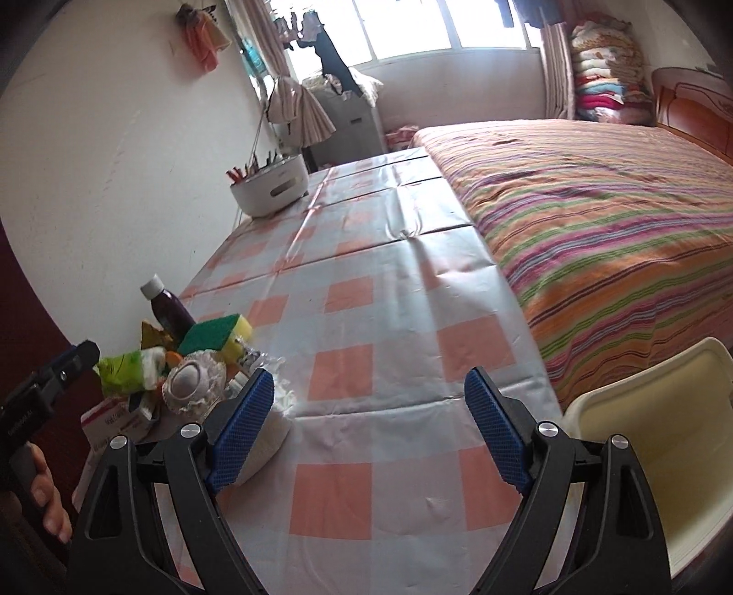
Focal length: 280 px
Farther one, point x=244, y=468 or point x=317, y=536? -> point x=244, y=468
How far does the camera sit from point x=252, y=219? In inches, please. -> about 28.9 inches
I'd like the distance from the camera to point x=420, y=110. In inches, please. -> about 83.2 inches
